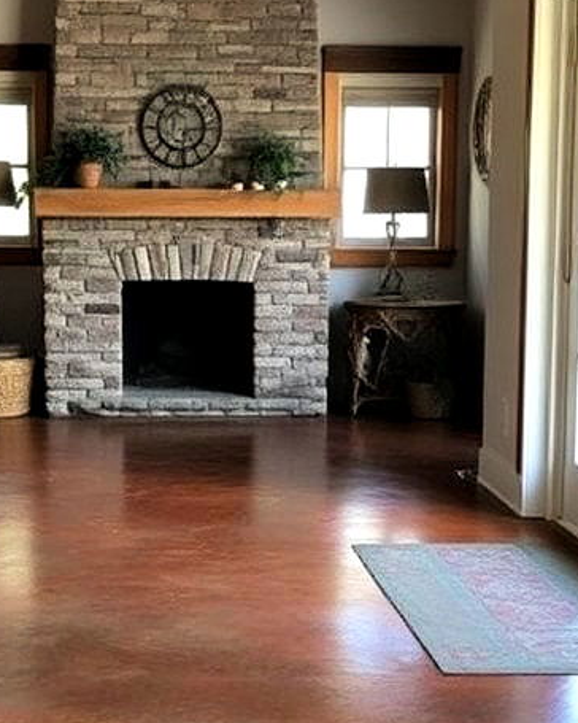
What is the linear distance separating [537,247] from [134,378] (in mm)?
4151

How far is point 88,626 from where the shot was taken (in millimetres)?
4536

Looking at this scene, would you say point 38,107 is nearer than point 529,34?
No

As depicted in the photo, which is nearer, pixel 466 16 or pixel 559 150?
pixel 559 150

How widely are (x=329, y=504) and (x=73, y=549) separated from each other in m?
1.37

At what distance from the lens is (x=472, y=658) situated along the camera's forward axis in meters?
4.28

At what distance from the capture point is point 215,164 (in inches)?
367

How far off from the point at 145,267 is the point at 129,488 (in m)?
2.68

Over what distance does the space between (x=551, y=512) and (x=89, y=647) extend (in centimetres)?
255

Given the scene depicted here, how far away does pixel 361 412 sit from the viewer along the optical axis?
935cm

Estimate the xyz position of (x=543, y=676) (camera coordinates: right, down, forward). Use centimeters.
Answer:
(71, 87, 414)

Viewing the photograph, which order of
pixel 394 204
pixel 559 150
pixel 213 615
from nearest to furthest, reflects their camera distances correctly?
pixel 213 615
pixel 559 150
pixel 394 204

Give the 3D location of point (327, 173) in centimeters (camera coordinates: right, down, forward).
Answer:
(24, -120, 975)

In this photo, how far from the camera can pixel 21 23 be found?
9.38m

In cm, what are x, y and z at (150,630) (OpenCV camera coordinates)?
(-42, 82, 451)

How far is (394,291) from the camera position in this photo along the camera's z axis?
31.7 feet

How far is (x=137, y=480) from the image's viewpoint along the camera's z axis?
701 cm

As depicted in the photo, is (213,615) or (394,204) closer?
(213,615)

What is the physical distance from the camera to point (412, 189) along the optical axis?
9051 millimetres

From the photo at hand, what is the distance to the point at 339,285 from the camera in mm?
9760

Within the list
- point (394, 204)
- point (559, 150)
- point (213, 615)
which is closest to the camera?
point (213, 615)

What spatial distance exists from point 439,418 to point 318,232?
4.49ft

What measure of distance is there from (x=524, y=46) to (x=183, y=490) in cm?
241
